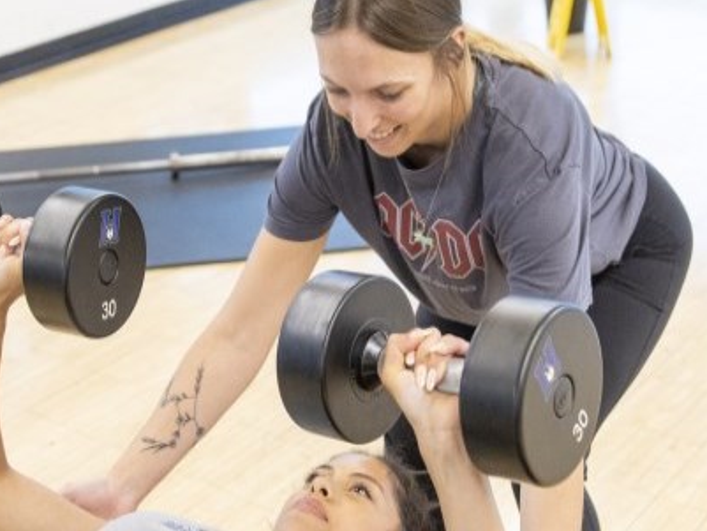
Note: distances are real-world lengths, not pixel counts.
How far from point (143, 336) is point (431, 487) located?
1.45 metres

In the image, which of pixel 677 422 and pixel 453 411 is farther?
pixel 677 422

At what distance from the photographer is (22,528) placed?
62.3 inches

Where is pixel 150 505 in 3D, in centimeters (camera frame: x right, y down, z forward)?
(-35, 42, 247)

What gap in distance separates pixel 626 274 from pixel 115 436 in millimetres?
1286

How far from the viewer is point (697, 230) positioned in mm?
3614

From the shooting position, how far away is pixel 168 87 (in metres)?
4.95

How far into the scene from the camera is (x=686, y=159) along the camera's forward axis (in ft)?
13.5

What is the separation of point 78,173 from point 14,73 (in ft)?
4.42

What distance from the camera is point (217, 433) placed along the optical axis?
107 inches

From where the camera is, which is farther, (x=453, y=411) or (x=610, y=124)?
(x=610, y=124)

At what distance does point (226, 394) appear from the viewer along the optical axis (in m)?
1.74

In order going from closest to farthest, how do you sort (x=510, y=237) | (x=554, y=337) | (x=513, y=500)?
(x=554, y=337)
(x=510, y=237)
(x=513, y=500)

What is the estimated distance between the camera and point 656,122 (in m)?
4.45

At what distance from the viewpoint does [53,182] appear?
3.94 m

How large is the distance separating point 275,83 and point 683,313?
86.3 inches

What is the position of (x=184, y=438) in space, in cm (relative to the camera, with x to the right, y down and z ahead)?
(-20, 21, 169)

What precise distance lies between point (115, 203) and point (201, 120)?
3.07m

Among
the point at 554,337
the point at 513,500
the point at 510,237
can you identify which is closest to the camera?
the point at 554,337

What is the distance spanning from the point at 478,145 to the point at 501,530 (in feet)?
1.39

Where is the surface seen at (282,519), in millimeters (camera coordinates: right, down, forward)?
(-80, 287, 1597)

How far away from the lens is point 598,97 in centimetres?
470

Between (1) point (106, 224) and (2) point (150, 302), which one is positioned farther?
(2) point (150, 302)
